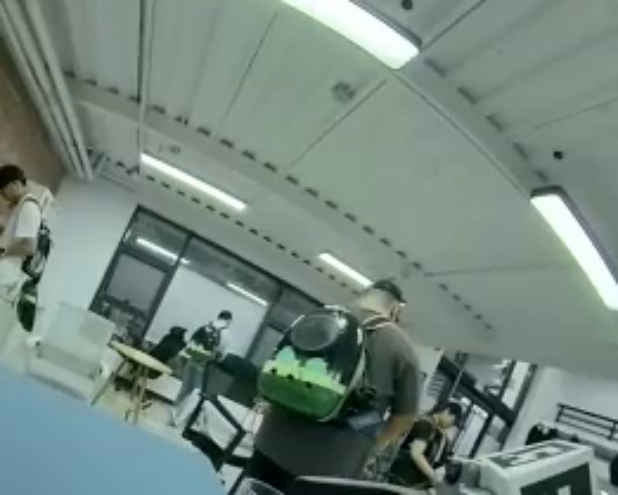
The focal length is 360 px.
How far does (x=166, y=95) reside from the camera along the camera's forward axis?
304.9 cm

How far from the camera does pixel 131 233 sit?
4.193m

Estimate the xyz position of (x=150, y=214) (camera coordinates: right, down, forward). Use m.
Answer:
(-1.911, -0.500, 4.339)

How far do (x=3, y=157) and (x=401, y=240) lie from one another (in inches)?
151.85

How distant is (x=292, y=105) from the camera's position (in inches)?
110.15

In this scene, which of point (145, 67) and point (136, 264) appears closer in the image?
point (145, 67)

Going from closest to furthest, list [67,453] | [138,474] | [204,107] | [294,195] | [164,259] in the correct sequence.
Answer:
[67,453] < [138,474] < [204,107] < [294,195] < [164,259]

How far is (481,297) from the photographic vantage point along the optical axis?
4.123 m

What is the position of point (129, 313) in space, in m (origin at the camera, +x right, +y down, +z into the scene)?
(-2.126, 0.724, 3.944)

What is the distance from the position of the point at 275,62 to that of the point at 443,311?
321.0 cm

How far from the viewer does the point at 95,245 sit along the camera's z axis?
13.103 feet

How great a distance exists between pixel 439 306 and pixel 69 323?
3888 millimetres

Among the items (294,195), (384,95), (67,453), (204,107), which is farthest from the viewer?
(294,195)

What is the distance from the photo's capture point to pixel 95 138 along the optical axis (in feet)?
12.995

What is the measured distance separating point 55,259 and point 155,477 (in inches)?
170.90

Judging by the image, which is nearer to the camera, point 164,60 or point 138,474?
point 138,474

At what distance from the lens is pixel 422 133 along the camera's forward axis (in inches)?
101.68

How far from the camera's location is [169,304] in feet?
13.682

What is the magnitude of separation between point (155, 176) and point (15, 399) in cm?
438.6

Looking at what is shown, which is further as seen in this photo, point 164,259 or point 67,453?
point 164,259

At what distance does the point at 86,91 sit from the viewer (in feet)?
9.902

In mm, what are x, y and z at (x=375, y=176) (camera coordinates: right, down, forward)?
(540, -574, 3214)

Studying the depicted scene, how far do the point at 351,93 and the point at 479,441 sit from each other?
19.240 feet
